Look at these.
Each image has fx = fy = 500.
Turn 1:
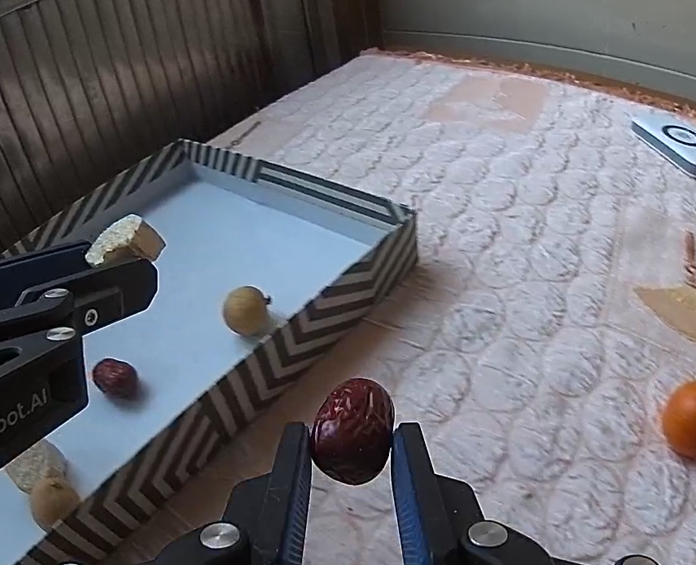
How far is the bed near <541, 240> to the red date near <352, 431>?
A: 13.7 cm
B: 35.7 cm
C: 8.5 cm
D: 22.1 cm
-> D
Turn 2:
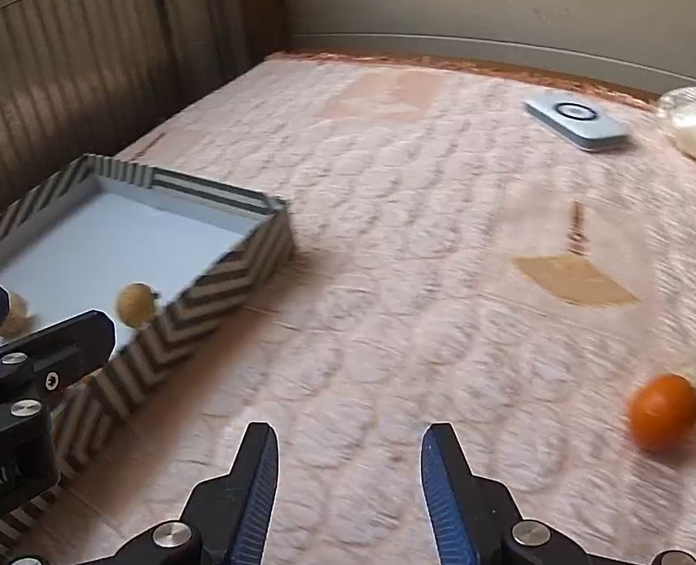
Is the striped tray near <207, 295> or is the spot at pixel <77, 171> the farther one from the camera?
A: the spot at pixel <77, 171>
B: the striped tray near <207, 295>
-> A
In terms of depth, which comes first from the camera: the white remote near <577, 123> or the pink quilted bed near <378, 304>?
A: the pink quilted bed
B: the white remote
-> A
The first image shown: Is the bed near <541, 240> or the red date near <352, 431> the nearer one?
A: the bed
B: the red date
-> B
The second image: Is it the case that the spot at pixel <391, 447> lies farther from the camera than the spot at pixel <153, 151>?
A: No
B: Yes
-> A
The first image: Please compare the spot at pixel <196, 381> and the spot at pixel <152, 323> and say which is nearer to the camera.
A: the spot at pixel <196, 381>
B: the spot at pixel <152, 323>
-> A
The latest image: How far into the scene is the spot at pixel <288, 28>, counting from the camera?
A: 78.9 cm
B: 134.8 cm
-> A
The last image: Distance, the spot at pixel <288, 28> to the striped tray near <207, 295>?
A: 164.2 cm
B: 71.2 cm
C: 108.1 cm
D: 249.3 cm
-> B
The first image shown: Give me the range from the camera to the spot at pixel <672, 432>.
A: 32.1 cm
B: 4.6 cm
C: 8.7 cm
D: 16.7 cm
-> D
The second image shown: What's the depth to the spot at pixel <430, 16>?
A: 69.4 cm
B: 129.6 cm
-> A
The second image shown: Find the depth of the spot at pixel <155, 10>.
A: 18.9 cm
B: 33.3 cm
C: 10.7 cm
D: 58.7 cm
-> D
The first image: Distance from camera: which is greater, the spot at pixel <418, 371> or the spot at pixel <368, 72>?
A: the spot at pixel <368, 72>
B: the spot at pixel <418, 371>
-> A
